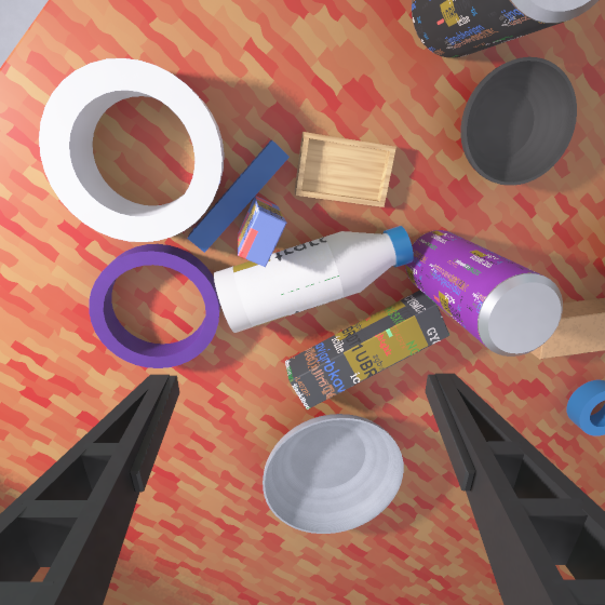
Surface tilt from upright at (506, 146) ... 90 degrees
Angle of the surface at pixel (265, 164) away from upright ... 90 degrees
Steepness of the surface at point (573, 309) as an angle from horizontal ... 90 degrees
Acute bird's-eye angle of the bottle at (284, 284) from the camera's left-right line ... 17 degrees
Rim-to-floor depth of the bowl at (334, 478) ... 3 cm
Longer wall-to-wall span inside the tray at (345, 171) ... 6 cm
